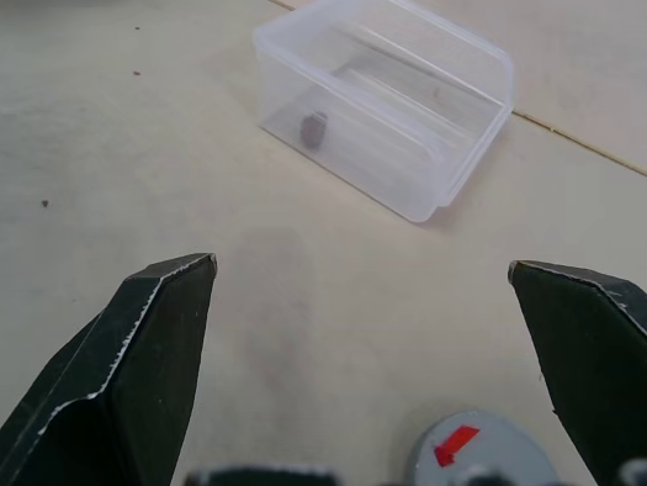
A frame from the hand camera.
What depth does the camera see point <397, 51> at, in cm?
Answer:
27.4 centimeters.
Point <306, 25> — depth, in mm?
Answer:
212 millimeters.
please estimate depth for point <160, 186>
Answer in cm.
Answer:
19.0 centimeters.
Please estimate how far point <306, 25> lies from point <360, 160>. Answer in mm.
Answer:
66 millimeters.
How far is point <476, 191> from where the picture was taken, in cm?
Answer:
23.8 centimeters.
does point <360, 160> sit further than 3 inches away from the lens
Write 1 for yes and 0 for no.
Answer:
1
